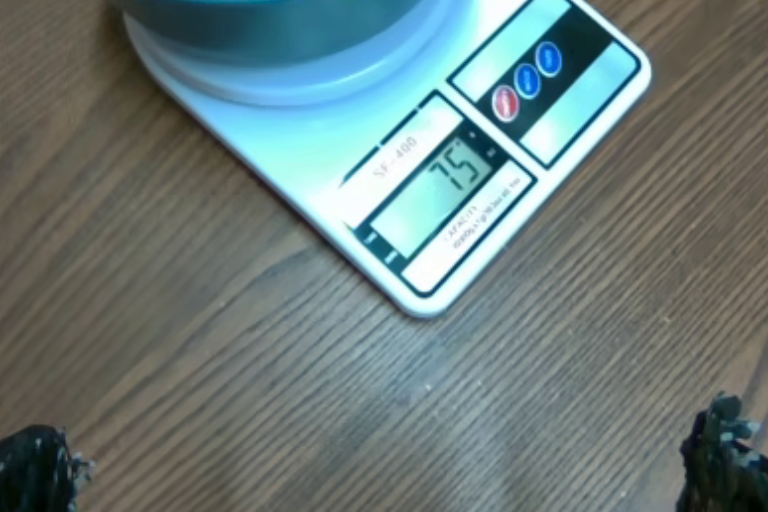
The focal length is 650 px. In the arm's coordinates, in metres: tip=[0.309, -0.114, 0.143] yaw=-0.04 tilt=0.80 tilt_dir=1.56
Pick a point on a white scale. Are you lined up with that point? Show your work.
White scale: pixel (415, 135)
Spot straight below the gripper: (392, 464)
Gap right in the picture ≈ 0.009 m
Gap up in the picture ≈ 0.123 m
Picture right, in the arm's axes = (cos(yaw), sin(yaw)) = (cos(-0.04), sin(-0.04)) = (0.999, -0.040)
Picture up, in the arm's axes = (-sin(yaw), cos(yaw)) = (0.040, 0.999)
Move = gap right × picture right + gap up × picture up = 0.009 × (0.999, -0.040) + 0.123 × (0.040, 0.999) = (0.014, 0.123) m
Target = tip + move = (0.309, -0.114) + (0.014, 0.123) = (0.323, 0.009) m
Length of the move = √(0.014² + 0.123²) = 0.124 m
Lined up (within 0.02 m)? 0.124 ≥ 0.02, so no
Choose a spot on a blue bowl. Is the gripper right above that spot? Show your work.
Blue bowl: pixel (270, 28)
Spot straight below the gripper: (392, 464)
Gap right in the picture ≈ -0.037 m
Gap up in the picture ≈ 0.126 m
Picture right, in the arm's axes = (cos(yaw), sin(yaw)) = (cos(-0.04), sin(-0.04)) = (0.999, -0.040)
Picture up, in the arm's axes = (-sin(yaw), cos(yaw)) = (0.040, 0.999)
Move = gap right × picture right + gap up × picture up = -0.037 × (0.999, -0.040) + 0.126 × (0.040, 0.999) = (-0.032, 0.127) m
Target = tip + move = (0.309, -0.114) + (-0.032, 0.127) = (0.277, 0.013) m
Length of the move = √((-0.032)² + 0.127²) = 0.131 m
Lined up (within 0.02 m)? 0.131 ≥ 0.02, so no
